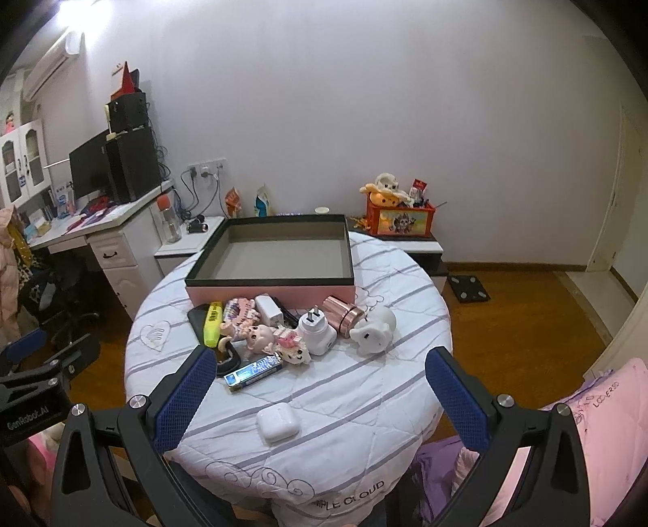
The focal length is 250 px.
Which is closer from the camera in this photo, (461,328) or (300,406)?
(300,406)

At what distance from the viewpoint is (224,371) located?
0.294 meters

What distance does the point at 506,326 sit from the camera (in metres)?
1.179

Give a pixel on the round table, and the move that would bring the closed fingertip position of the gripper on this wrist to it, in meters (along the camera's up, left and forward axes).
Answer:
(365,388), offset (-0.097, -0.054, 0.148)

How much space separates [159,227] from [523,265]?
2.589 m

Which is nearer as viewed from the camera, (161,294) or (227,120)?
(161,294)

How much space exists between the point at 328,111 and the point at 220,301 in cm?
110.7

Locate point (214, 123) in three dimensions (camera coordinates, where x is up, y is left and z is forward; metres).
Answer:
(0.820, 0.561, 1.056)

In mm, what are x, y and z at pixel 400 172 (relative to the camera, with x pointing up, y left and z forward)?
(574, -440, 1230)

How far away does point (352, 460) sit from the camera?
0.685 ft

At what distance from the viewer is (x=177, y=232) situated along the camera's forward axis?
3.836 ft

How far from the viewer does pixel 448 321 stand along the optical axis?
0.366 meters

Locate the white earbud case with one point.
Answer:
[277,423]

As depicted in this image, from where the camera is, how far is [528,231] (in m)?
1.384

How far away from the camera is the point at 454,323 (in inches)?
48.62

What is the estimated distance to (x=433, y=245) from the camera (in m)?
1.132

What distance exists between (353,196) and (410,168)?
1.180 feet

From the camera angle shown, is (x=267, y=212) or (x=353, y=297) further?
(x=267, y=212)

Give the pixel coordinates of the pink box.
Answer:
(271,292)

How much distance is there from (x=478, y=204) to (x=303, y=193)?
3.619ft
